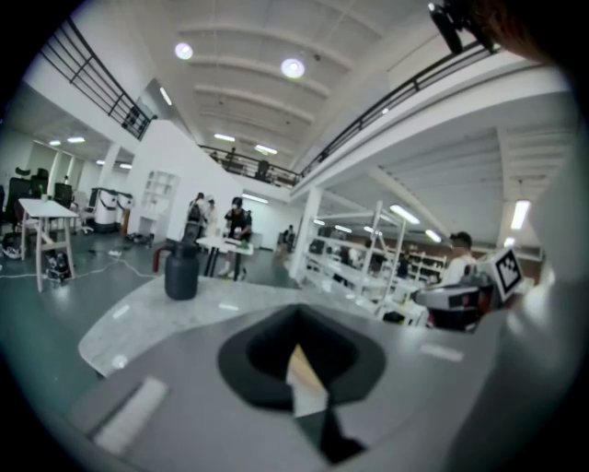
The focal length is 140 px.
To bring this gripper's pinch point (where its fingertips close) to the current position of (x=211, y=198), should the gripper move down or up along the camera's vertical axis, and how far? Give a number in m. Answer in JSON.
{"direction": "up", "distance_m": 1.106}

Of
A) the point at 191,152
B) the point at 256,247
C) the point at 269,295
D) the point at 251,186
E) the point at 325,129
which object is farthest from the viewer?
the point at 256,247

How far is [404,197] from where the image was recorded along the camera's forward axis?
242.6 centimetres

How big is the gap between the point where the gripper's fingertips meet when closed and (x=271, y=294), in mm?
678

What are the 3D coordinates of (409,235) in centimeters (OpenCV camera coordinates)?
(495.9, -5.6, 507.1)

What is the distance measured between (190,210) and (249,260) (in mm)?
2297

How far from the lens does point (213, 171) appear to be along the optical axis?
337.1 centimetres

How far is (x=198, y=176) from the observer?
3.225 metres

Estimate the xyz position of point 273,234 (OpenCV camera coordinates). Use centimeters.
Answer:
(-104.5, -10.3, 649.2)

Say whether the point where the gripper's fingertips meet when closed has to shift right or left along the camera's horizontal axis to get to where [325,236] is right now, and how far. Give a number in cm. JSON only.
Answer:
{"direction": "right", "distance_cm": 57.8}

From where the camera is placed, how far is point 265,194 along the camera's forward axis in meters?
5.396

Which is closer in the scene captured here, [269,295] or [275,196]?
[269,295]

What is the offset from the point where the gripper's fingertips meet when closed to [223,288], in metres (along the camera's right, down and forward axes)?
(-0.373, 0.204, 0.516)

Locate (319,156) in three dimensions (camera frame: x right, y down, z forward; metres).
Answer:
(0.762, -2.563, 4.002)

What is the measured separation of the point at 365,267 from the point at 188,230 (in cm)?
341.3

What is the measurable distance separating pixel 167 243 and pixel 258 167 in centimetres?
597.7

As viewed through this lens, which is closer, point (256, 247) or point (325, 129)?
point (325, 129)

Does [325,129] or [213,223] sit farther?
[325,129]

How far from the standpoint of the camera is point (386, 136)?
1277 mm

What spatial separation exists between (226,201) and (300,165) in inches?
213.12

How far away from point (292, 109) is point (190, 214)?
5629 millimetres

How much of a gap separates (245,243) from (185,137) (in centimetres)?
405.8

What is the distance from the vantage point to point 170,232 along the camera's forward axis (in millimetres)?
3178

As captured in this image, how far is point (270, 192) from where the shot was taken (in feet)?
17.852

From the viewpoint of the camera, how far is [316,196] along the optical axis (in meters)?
3.338

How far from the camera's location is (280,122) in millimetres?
5417

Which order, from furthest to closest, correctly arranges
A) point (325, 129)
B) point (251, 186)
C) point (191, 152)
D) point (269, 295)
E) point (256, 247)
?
point (256, 247) → point (251, 186) → point (325, 129) → point (191, 152) → point (269, 295)
